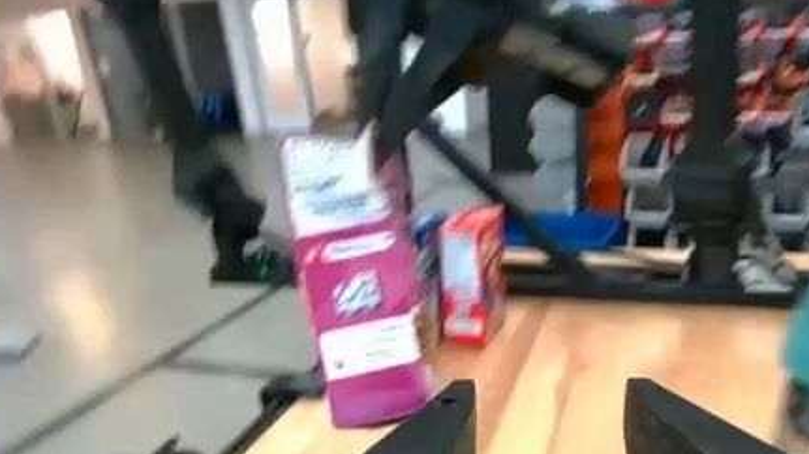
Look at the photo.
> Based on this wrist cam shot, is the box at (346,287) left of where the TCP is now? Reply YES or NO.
YES
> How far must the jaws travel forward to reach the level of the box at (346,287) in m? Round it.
0.13 m
